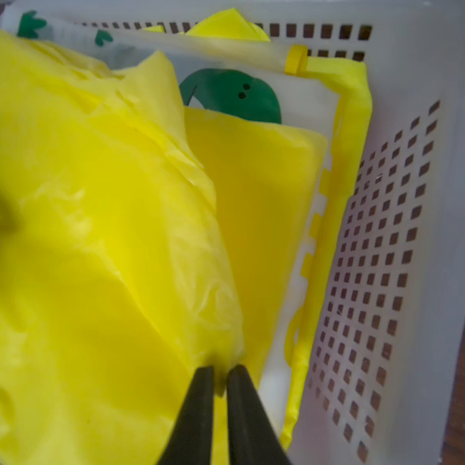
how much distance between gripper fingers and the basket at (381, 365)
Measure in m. 0.084m.
